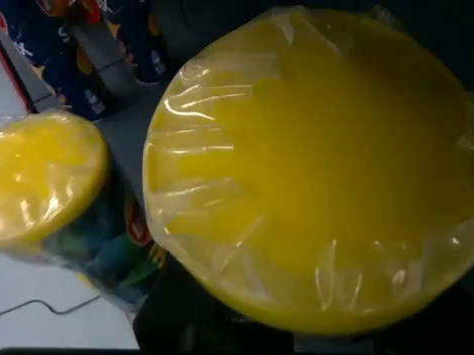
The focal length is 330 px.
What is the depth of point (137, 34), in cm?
42.1
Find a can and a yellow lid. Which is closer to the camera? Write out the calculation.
Can: pixel (38, 31), depth ≈ 34.9 cm
Yellow lid: pixel (29, 179), depth ≈ 12.7 cm
Depths: 12.7 < 34.9
Closer: yellow lid
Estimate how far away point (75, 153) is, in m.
0.129
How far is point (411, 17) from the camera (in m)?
0.257
